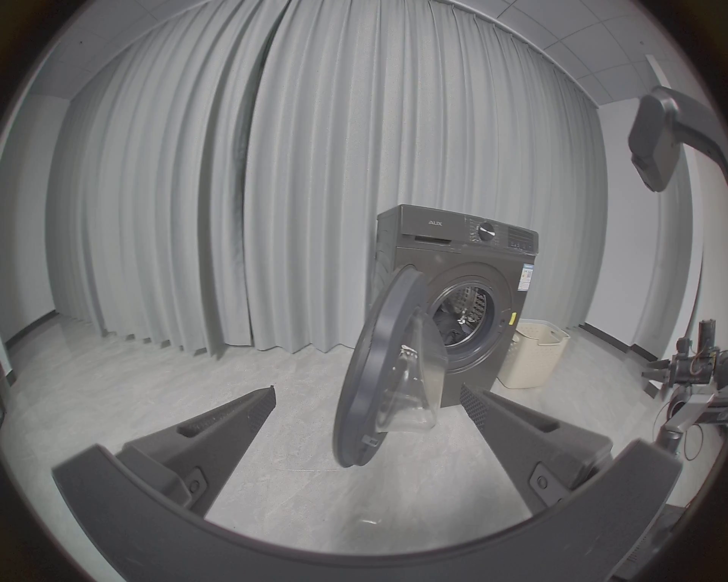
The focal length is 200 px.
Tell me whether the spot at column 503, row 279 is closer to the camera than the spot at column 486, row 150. yes
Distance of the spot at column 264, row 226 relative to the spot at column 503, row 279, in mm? 1146 millimetres
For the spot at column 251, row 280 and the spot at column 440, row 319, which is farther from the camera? the spot at column 251, row 280
